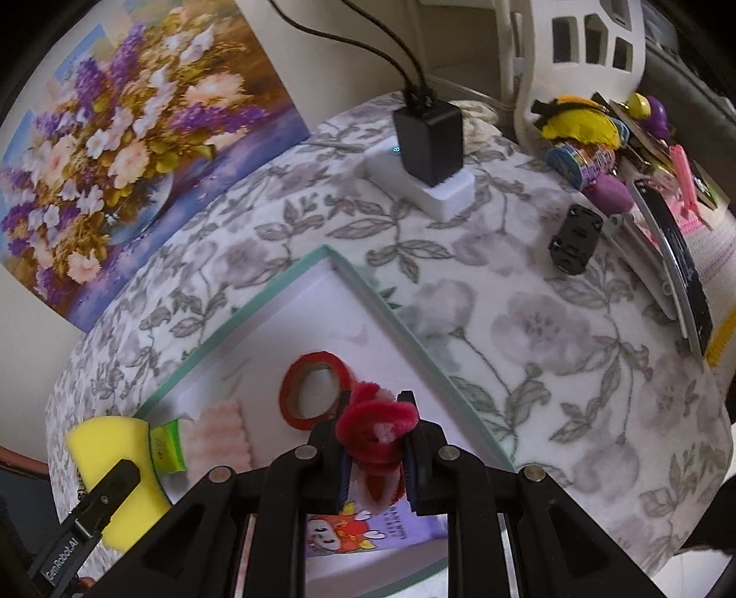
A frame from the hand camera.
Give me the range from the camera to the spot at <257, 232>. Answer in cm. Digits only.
28

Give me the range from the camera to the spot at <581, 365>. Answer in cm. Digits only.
16

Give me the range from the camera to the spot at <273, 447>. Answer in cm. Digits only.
19

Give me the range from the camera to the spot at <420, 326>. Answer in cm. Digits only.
20

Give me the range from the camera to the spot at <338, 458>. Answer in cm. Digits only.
8

